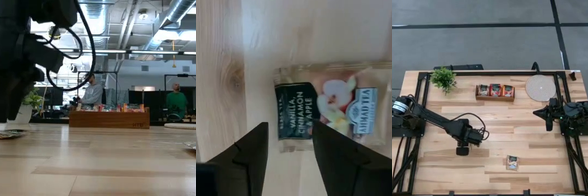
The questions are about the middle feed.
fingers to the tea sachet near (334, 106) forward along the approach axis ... 1.6 centimeters
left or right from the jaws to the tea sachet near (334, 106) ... Right
